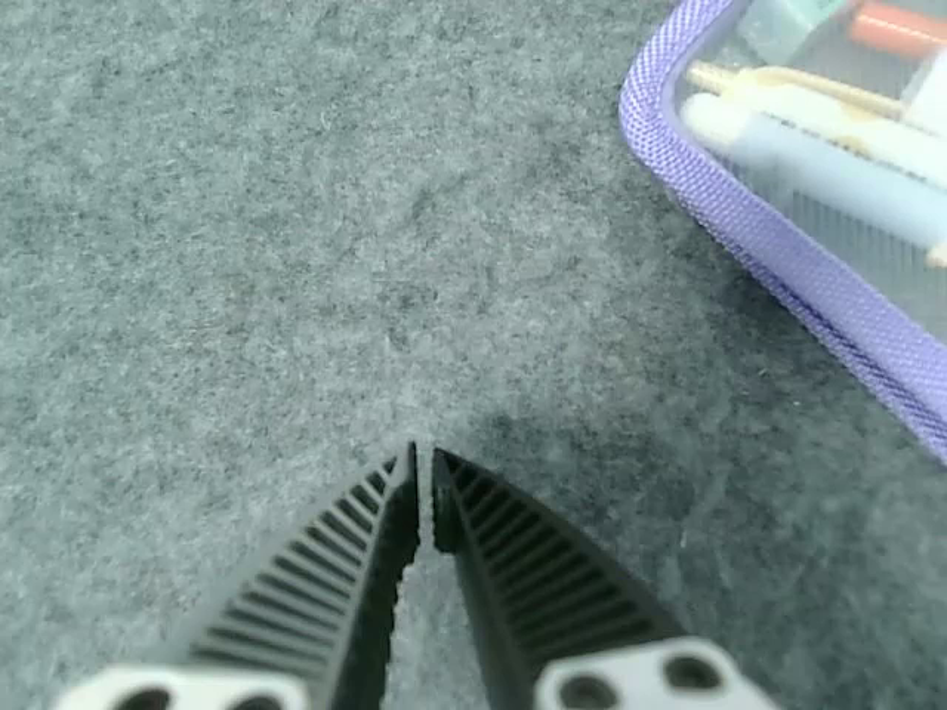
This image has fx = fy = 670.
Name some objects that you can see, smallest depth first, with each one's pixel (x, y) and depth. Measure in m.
- light blue pen: [895, 203]; 0.148 m
- purple mesh zipper pouch: [808, 138]; 0.152 m

